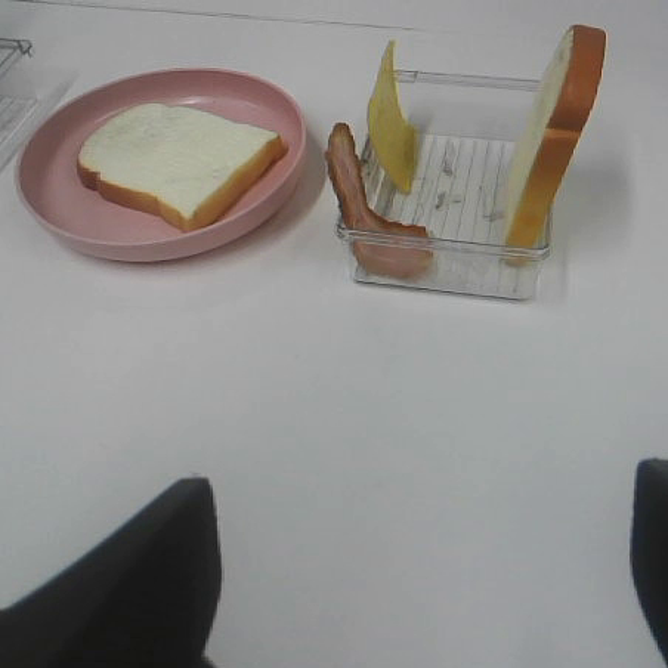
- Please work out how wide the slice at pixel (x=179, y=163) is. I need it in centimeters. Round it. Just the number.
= 13
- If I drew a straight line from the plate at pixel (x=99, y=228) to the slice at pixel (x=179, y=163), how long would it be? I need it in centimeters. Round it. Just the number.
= 7
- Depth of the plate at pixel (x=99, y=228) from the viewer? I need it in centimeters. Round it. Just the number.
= 52
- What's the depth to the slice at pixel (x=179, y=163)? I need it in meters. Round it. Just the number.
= 0.53
